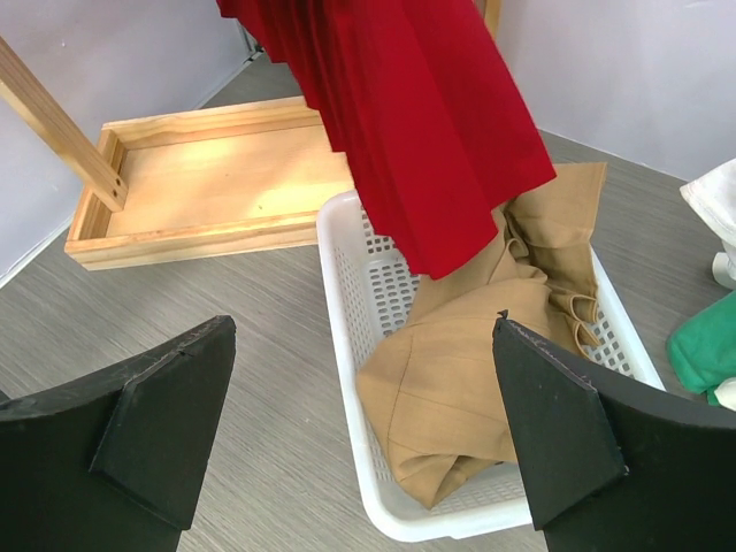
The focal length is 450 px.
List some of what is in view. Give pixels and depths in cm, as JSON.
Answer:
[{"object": "white basket", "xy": [339, 288], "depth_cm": 45.2}]

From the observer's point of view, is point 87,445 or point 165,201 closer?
point 87,445

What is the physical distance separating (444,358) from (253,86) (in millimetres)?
623

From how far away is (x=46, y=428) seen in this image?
0.064m

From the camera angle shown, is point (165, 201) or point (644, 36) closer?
point (644, 36)

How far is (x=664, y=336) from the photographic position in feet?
1.647

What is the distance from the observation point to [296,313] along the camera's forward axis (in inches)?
21.82

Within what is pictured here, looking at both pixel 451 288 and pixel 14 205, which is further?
pixel 14 205

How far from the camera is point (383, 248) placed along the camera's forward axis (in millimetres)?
564

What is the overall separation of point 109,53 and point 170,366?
74.6 centimetres

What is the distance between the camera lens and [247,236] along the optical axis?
574 millimetres

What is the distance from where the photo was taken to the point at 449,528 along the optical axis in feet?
1.097

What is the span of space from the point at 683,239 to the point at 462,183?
418 millimetres

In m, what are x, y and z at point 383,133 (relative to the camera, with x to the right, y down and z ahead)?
(0.009, -0.089, 0.282)

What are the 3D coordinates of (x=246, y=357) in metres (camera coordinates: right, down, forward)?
(-0.145, 0.096, 0.531)

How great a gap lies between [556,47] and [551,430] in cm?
60.9

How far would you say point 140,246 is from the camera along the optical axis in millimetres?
574

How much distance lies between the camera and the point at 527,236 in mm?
467
